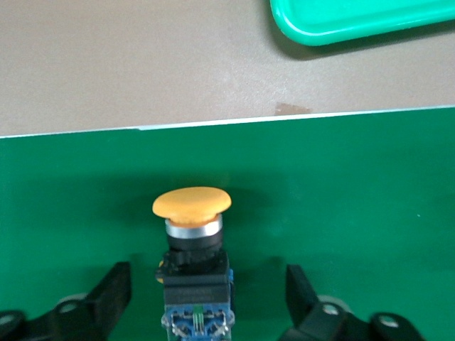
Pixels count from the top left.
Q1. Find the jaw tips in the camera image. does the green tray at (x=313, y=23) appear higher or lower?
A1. higher

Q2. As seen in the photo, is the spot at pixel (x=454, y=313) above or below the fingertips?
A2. below

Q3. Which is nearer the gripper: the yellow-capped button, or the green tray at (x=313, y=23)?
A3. yellow-capped button

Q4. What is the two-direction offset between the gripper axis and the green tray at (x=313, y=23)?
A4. right: 7.6 cm; up: 16.7 cm

